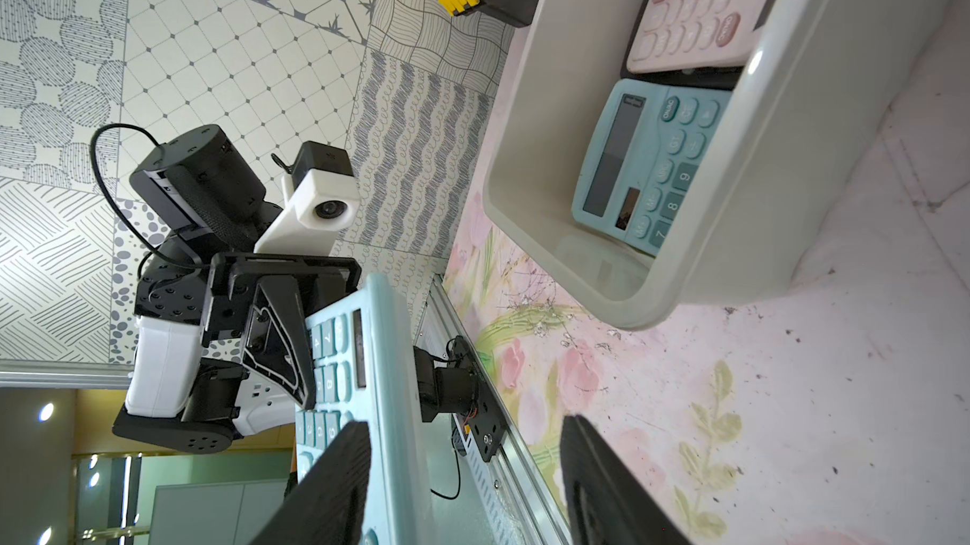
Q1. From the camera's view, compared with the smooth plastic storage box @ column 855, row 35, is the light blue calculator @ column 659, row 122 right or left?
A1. Left

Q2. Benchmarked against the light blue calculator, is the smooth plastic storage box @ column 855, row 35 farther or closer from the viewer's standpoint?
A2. Closer

